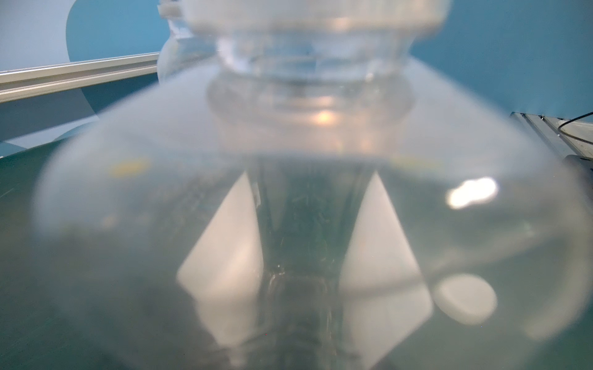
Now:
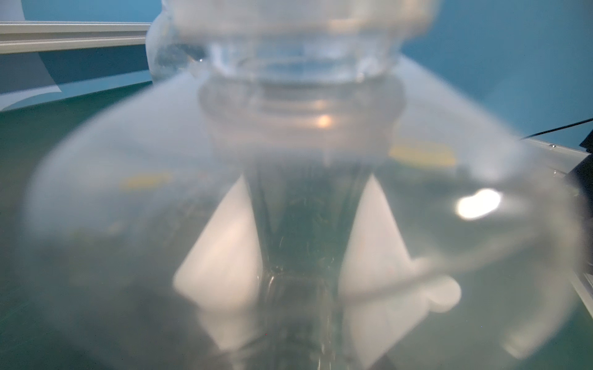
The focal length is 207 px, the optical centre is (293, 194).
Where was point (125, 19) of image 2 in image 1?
[151, 50]
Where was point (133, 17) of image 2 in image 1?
[158, 47]
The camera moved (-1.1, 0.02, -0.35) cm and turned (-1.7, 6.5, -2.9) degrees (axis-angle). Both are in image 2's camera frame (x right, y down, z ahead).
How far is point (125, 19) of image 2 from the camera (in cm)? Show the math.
Match in image 1: (151, 50)
Lens distortion: small, but non-square pixels can throw off triangulation
Depth by eye ≈ 39.7 cm
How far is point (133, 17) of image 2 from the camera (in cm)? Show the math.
Match in image 1: (158, 47)
Lens distortion: small, but non-square pixels can throw off triangulation
Depth by eye ≈ 40.6 cm
